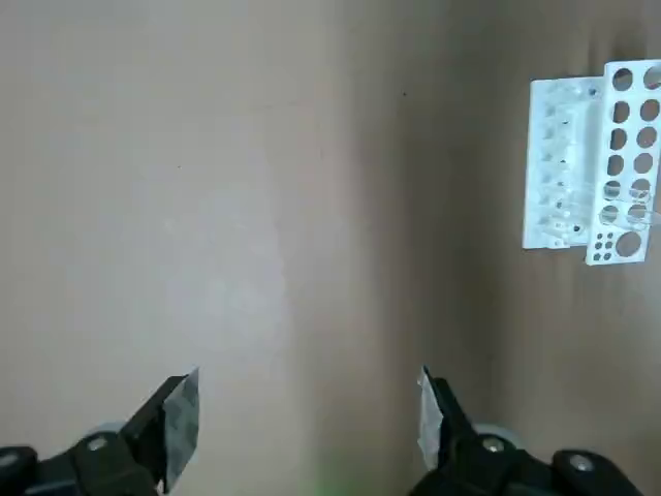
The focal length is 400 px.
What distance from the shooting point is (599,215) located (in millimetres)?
459

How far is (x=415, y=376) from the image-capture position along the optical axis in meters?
0.600

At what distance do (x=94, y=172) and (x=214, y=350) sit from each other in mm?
286

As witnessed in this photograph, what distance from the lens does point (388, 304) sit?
1.874 feet

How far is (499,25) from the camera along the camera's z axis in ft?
1.617

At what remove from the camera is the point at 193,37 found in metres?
0.479

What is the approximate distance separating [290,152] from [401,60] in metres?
0.179

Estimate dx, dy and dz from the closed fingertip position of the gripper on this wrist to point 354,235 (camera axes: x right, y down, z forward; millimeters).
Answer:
(39, -76, 389)

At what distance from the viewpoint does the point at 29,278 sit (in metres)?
0.535

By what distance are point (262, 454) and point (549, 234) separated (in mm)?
534

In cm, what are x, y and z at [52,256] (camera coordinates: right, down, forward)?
(-37.4, 0.4, 53.1)

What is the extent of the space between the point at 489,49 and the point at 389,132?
159mm

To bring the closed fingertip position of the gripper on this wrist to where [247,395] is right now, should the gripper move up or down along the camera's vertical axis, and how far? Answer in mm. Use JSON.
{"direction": "down", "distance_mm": 160}

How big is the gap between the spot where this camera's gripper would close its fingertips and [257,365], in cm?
45.3

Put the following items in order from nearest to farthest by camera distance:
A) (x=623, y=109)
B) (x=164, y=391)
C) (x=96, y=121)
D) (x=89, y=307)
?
1. (x=164, y=391)
2. (x=623, y=109)
3. (x=96, y=121)
4. (x=89, y=307)

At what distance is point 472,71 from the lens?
0.504 m

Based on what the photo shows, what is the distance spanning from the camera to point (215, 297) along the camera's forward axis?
556 millimetres

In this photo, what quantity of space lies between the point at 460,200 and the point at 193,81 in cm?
37.5

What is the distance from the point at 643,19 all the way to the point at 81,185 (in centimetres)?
74.2

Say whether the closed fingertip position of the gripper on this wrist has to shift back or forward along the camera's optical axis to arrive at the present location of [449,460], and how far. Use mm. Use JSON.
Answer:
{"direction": "back", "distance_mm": 51}

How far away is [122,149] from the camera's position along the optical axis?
1.654 ft

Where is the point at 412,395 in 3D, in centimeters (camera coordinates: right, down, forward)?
(12.2, 21.5, 60.7)

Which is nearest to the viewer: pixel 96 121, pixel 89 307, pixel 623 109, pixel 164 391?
pixel 164 391

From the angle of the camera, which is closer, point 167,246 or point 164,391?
point 164,391

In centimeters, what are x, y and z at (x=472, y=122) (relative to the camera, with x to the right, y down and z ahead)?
(18.2, -17.0, 51.8)

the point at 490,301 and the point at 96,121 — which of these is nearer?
the point at 96,121
